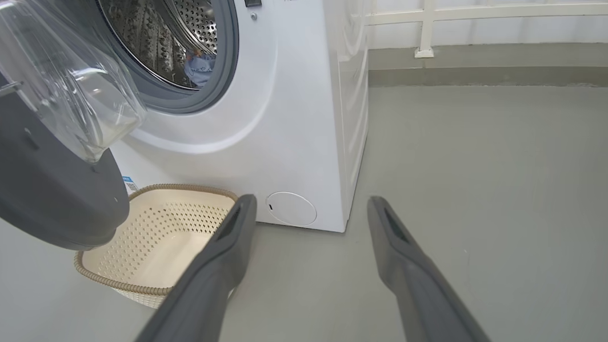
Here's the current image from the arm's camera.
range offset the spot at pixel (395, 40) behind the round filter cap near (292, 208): 51.3 centimetres
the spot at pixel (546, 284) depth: 43.1 centimetres
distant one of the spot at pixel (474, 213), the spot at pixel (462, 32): The spot at pixel (462, 32)
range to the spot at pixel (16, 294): 60.2 centimetres
